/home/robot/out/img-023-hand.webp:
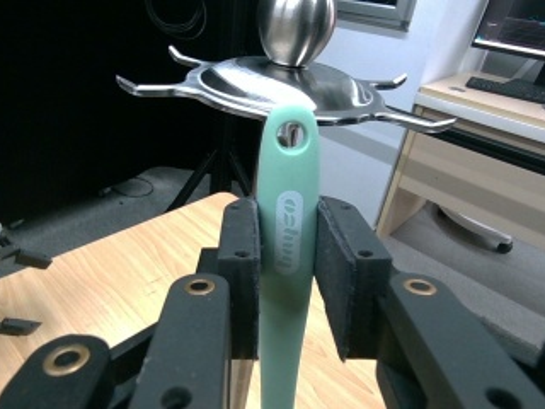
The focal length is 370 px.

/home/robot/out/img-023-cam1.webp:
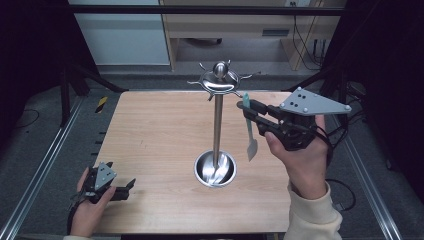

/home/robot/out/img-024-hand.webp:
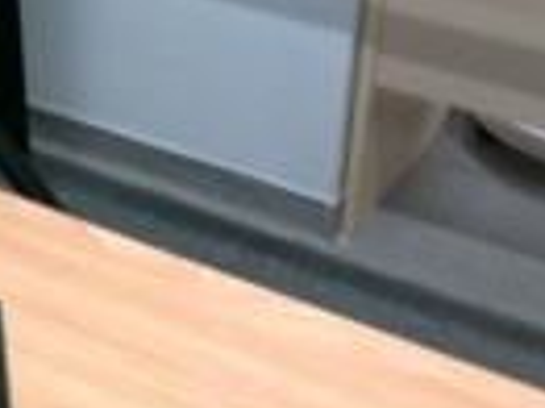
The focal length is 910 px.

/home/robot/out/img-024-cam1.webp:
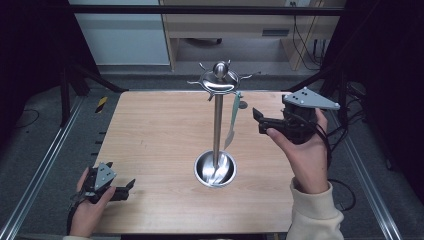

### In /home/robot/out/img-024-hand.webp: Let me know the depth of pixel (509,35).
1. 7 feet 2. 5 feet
2.

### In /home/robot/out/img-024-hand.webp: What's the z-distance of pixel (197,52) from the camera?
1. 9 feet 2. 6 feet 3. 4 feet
2.

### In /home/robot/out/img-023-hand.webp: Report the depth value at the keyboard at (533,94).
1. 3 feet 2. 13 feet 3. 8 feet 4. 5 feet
4.

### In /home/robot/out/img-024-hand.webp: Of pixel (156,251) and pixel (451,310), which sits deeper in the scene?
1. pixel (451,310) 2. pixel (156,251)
1.

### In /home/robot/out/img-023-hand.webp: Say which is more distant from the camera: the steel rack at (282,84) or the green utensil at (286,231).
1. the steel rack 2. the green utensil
1.

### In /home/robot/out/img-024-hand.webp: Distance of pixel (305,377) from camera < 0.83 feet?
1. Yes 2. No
2.

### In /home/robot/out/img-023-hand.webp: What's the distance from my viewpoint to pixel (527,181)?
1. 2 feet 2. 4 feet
2.

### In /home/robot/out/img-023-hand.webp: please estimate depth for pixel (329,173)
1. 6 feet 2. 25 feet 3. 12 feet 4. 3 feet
1.

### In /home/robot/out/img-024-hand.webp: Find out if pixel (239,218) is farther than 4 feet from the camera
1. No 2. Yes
2.

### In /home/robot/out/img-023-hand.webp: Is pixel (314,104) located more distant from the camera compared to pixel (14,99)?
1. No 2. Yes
1.

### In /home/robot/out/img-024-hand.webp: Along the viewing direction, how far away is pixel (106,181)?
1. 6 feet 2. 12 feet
1.

